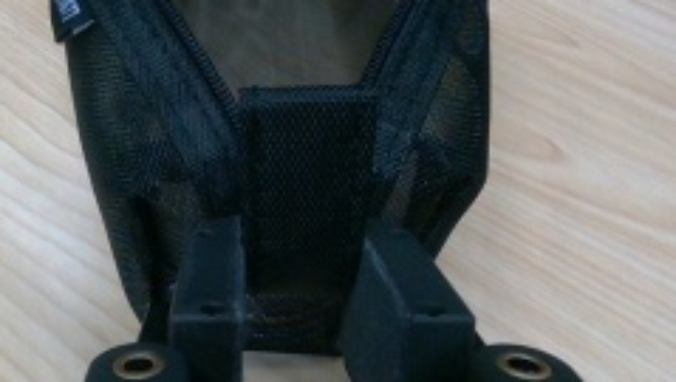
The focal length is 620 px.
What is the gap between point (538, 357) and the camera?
7.6 cm

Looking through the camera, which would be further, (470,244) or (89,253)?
(470,244)

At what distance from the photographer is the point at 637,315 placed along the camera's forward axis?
0.580 ft

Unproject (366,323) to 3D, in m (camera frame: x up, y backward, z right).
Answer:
(-0.019, -0.090, 0.004)

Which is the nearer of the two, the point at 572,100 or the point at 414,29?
the point at 414,29

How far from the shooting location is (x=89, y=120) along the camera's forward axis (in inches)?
3.94

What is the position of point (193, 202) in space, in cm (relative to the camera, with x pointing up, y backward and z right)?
(-0.2, -9.4, -2.3)

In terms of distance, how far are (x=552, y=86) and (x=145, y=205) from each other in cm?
18.2

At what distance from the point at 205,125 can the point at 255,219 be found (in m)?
0.016

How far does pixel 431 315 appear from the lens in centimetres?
7.7

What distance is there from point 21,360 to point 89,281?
26 millimetres

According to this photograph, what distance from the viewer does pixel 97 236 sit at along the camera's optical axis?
0.516 ft

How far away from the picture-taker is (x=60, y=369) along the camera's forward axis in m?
0.132

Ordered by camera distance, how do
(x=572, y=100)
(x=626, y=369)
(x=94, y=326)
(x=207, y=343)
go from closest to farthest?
1. (x=207, y=343)
2. (x=94, y=326)
3. (x=626, y=369)
4. (x=572, y=100)

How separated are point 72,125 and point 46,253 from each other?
0.157ft

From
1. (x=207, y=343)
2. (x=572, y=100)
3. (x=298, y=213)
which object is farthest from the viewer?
(x=572, y=100)

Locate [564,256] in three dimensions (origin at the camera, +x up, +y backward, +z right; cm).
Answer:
(-1.9, -18.6, 6.3)

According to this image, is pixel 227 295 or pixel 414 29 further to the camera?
pixel 414 29

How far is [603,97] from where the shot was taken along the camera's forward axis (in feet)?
0.784

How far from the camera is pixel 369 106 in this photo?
0.289 feet

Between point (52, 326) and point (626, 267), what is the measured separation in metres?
0.157

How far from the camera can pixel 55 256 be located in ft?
0.494
